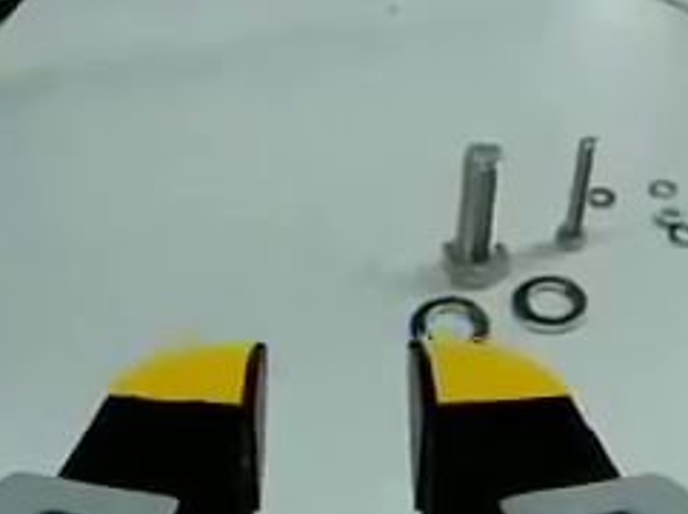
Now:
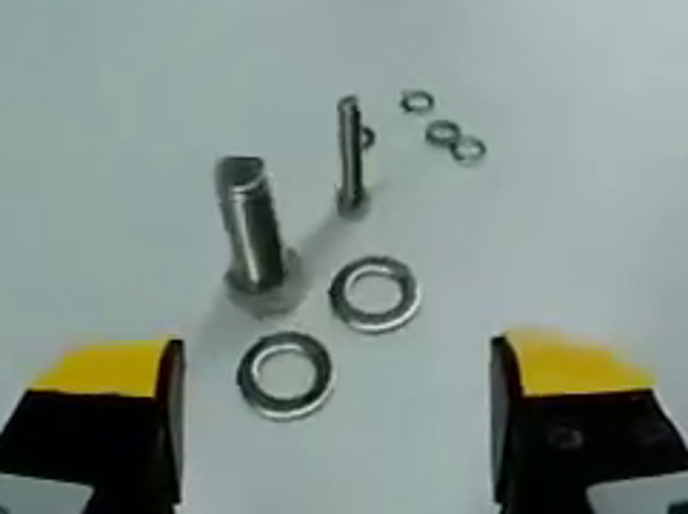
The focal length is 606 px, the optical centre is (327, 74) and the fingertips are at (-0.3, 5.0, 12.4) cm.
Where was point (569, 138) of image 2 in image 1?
out of view
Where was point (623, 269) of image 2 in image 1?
out of view
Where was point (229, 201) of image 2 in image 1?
[469, 176]
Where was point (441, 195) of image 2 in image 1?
[645, 258]
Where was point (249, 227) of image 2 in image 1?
[475, 199]
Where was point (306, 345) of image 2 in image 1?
[475, 314]
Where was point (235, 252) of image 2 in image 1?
[460, 223]
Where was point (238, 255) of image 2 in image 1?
[461, 225]
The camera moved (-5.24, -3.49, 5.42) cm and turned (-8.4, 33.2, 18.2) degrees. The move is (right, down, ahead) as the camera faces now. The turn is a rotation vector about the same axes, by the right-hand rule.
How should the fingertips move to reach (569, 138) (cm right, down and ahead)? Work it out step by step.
Same point in image 1: out of view, so can't triangulate
Estimated depth ≈ 30.0 cm
Right of the camera ≈ 12.8 cm
Down from the camera ≈ 3.3 cm
From the fingertips = (right, down, depth) − fingertips = (12.8, 3.3, 30.0) − (-0.3, 5.0, 12.4) = (13.1, -1.7, 17.6) cm
Between the fingers? no
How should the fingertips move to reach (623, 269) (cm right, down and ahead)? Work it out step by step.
Same point in image 1: out of view, so can't triangulate
Estimated depth ≈ 22.8 cm
Right of the camera ≈ 12.7 cm
Down from the camera ≈ 8.4 cm
From the fingertips = (right, down, depth) − fingertips = (12.7, 8.4, 22.8) − (-0.3, 5.0, 12.4) = (13.0, 3.4, 10.4) cm
Between the fingers? no
